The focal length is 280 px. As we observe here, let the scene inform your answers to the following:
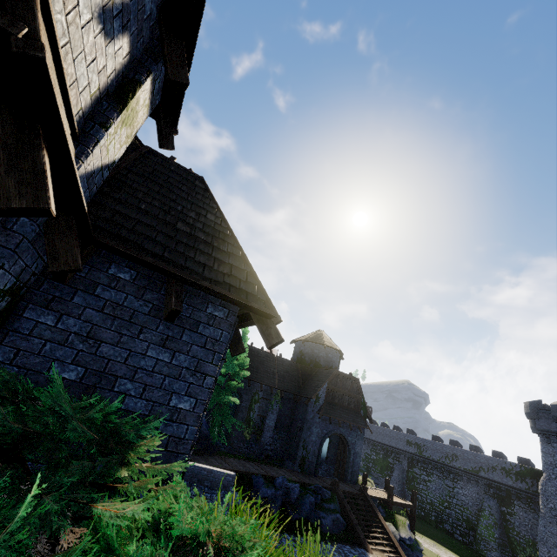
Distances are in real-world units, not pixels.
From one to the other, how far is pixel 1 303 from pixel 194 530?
312cm

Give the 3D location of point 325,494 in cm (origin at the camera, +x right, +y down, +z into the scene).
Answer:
(337, 1537, 1980)

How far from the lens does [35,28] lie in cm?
149

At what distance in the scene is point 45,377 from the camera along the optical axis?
3562 mm

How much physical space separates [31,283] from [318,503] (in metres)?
22.7

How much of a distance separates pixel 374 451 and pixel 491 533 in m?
19.9

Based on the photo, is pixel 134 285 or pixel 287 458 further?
pixel 287 458

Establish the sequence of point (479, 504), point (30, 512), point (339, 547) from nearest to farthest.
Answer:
point (30, 512) → point (339, 547) → point (479, 504)

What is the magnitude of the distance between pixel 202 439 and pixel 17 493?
68.8 feet

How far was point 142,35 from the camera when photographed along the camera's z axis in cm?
377

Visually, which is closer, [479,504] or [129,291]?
[129,291]

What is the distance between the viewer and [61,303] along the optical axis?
3822mm

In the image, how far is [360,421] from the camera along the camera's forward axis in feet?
87.1

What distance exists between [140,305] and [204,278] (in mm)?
1048

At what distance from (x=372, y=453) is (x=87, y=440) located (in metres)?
60.0

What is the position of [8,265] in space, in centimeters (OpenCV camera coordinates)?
(-275, -14, 284)

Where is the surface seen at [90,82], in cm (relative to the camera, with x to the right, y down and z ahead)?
(-211, -221, 314)

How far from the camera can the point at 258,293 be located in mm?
4887

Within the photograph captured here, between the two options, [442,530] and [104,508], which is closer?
[104,508]

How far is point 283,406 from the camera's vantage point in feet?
88.6

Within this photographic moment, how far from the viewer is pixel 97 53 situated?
3010 millimetres

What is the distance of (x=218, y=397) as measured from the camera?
2103cm

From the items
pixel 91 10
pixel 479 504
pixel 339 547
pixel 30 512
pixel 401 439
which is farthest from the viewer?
pixel 401 439
